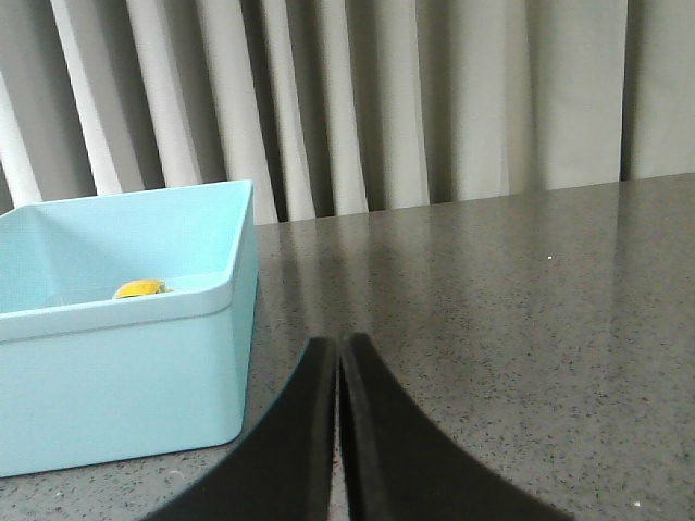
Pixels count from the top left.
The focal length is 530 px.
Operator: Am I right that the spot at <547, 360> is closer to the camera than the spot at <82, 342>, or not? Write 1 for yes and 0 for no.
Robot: 0
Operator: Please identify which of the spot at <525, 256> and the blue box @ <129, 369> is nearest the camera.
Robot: The blue box @ <129, 369>.
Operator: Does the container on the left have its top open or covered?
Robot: open
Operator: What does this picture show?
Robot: A light blue open box with a small yellow object inside sits on a dark speckled surface in front of pale curtains, with the dark gripper jaws at the bottom edge.
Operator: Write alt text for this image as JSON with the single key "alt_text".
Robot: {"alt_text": "Light blue box holding a yellow item on a speckled dark surface, with pale curtains behind and a dark gripper in the foreground"}
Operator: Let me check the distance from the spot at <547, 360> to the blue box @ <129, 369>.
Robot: Around 10.4 inches.
